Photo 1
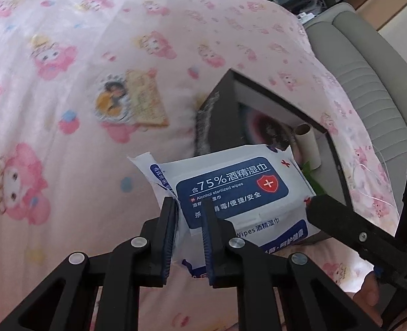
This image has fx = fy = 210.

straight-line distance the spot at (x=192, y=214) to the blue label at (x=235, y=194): 0.03 metres
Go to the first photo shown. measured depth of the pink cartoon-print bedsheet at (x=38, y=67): 0.19 metres
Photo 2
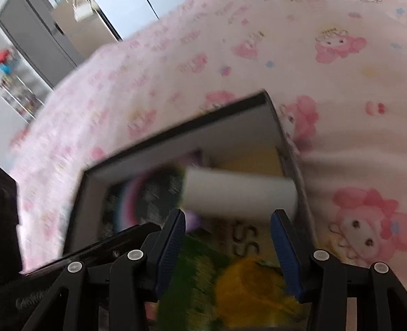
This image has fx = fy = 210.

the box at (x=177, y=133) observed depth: 0.24 metres
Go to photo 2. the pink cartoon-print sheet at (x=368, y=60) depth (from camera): 0.19 metres
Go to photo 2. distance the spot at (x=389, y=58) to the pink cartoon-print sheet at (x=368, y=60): 0.03 metres
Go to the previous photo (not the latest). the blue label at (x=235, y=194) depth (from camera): 0.13 metres
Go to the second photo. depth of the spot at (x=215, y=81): 0.40 metres
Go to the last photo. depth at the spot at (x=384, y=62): 0.18 metres
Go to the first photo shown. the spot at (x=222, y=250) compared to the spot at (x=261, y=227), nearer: the spot at (x=222, y=250)
